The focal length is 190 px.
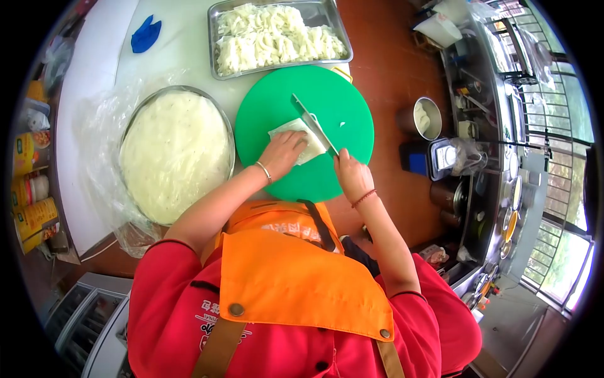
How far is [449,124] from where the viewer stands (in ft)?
4.903

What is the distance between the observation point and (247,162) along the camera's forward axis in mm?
519

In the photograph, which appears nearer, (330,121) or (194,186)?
(194,186)

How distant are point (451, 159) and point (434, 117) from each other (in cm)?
37.9

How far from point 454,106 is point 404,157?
920 mm

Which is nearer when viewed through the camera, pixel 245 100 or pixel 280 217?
pixel 280 217

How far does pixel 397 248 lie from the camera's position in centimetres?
35.5

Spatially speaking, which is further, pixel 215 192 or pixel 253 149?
pixel 253 149

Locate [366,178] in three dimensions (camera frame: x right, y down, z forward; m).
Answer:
(0.144, -0.030, 0.429)

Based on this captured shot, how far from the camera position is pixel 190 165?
0.444 metres

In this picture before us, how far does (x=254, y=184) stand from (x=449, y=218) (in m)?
2.004

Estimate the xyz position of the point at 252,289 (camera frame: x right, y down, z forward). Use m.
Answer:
(-0.052, 0.099, 0.171)

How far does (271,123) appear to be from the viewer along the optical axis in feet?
1.657

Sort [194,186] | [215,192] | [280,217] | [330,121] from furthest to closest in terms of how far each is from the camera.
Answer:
1. [330,121]
2. [194,186]
3. [280,217]
4. [215,192]

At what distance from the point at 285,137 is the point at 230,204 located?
0.670ft

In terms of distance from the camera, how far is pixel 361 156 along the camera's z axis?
22.44 inches

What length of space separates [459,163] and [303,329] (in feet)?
5.904

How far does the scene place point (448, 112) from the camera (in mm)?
1472

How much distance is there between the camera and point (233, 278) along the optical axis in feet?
0.578

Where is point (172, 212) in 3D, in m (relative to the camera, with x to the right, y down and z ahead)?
(-0.366, 0.059, 0.443)

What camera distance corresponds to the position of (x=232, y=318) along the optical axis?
0.144 m

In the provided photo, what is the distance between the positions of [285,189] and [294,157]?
0.117 meters

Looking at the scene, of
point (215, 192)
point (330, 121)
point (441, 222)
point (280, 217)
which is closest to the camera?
point (215, 192)
